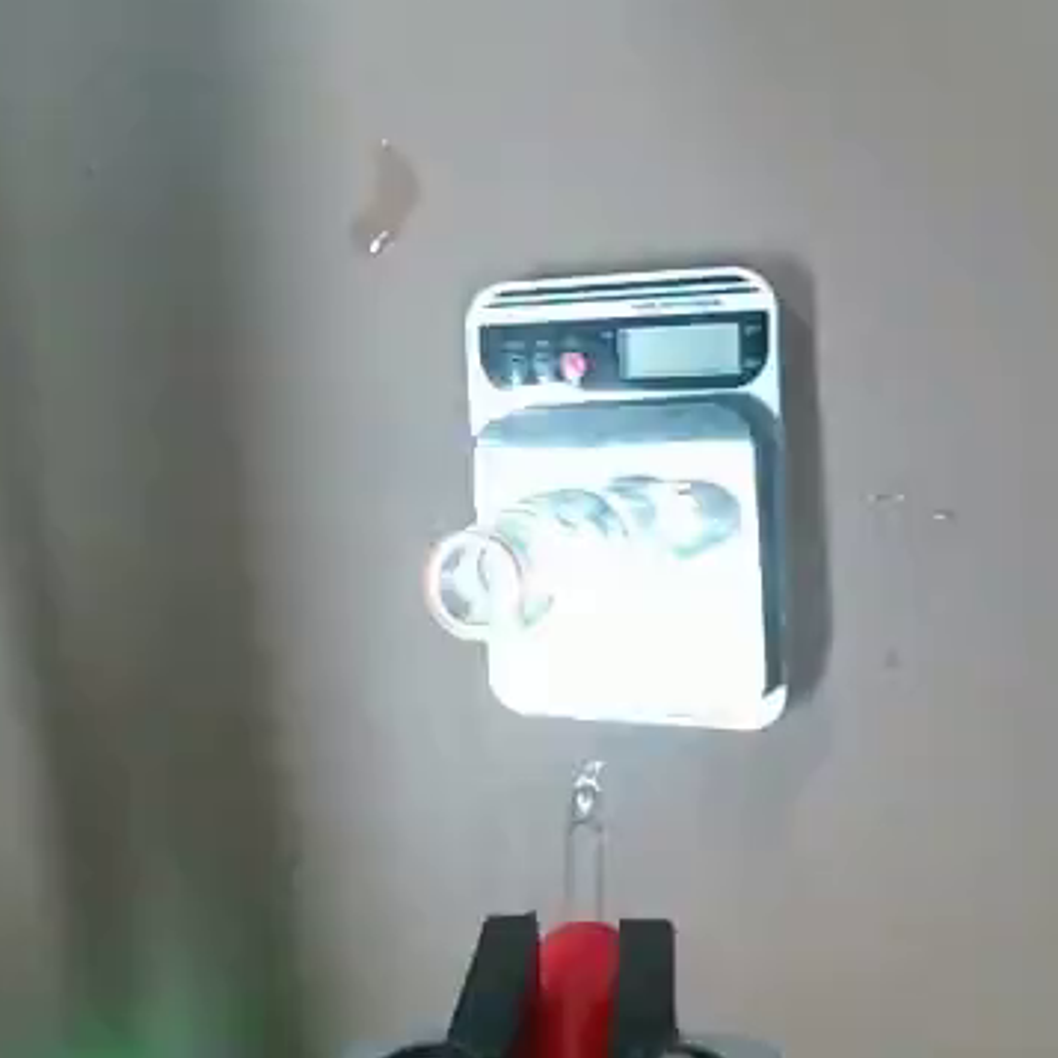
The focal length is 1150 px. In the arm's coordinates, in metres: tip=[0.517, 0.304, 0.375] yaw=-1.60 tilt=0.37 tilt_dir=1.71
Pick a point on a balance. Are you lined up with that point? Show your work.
Balance: pixel (614, 579)
Going straight down, the gripper lands at: (935, 553)
Error right in the image ≈ -0.138 m
Error up in the image ≈ -0.014 m
Image right, in the arm's axes = (cos(yaw), sin(yaw)) = (cos(-1.60), sin(-1.60)) = (-0.029, -1.000)
Image up, in the arm's axes = (-sin(yaw), cos(yaw)) = (1.000, -0.029)
Move = error right * image right + error up * image up = -0.138 * (-0.029, -1.000) + (-0.014) * (1.000, -0.029) = (-0.010, 0.138) m
Goal = tip + move = (0.517, 0.304) + (-0.010, 0.138) = (0.507, 0.442) m
Length of the move = sqrt((-0.010)^2 + 0.138^2) = 0.138 m
Lined up (within 0.02 m)? 0.138 >= 0.02, so no
